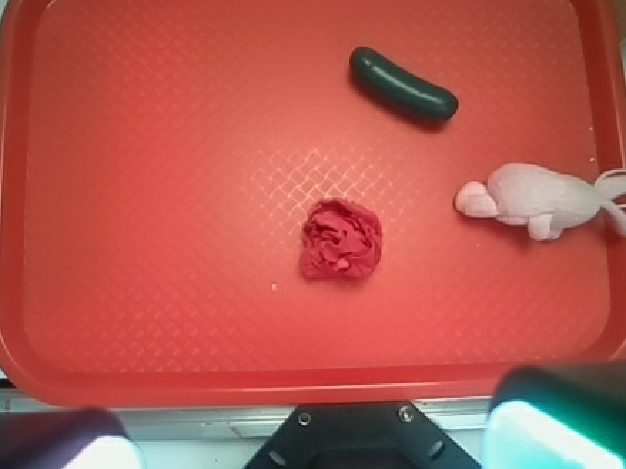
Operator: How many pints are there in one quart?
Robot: There are two pints in one quart.
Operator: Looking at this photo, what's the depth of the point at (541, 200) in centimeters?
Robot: 27.1
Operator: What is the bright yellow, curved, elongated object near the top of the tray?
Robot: The curved, elongated object is dark green rather than bright yellow, and it resembles a cucumber.
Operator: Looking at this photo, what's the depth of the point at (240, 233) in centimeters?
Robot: 30.1
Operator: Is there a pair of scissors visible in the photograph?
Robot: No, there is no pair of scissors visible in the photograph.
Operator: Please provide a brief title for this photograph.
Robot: Assorted objects on a tray
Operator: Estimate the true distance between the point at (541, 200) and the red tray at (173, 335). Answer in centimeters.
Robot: 23.6
